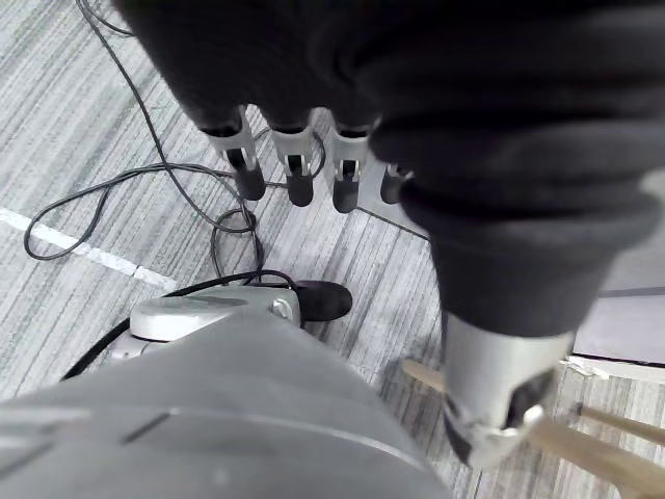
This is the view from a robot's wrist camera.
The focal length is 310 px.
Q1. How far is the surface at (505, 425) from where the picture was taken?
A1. 8.3 cm

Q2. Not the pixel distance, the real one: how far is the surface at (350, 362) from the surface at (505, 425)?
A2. 47.8 cm

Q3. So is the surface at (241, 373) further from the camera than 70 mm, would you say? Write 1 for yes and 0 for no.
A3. 1

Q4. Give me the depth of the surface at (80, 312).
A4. 47.0 cm

